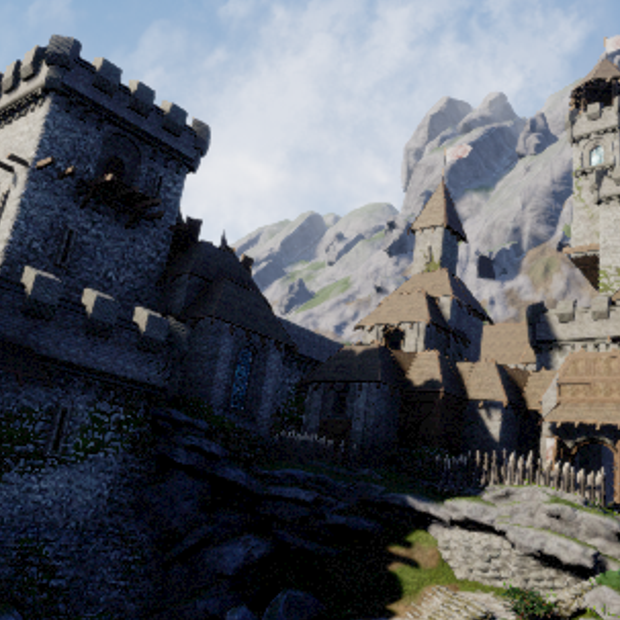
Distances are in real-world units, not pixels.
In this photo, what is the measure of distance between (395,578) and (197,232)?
82.7ft

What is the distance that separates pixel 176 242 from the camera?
44267mm

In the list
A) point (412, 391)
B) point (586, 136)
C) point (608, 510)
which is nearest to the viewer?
point (608, 510)

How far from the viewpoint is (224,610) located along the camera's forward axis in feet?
104

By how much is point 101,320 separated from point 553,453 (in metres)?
27.2

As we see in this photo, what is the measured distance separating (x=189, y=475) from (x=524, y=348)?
145 ft

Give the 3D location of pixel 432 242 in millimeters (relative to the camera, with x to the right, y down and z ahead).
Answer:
(11265, -6260, 59226)

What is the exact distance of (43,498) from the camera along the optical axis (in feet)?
97.2

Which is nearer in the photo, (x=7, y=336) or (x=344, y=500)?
(x=7, y=336)

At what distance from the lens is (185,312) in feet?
129

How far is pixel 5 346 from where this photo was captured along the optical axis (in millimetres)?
28235

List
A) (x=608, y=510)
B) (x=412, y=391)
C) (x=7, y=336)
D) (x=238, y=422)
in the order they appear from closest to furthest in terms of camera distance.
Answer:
(x=7, y=336), (x=608, y=510), (x=238, y=422), (x=412, y=391)

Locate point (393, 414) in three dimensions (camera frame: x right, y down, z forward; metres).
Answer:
(5.78, 7.02, 44.74)

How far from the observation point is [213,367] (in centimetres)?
3714

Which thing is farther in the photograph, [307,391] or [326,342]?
[326,342]

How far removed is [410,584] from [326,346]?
105 feet

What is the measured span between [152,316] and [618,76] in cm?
6089

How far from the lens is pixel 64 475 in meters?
30.4

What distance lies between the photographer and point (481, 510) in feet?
111

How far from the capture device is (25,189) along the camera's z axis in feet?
117

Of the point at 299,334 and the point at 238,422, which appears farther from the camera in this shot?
the point at 299,334

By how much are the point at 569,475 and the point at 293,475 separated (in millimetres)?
14778

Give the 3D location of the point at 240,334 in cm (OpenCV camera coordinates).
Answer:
(-406, 137, 3889)
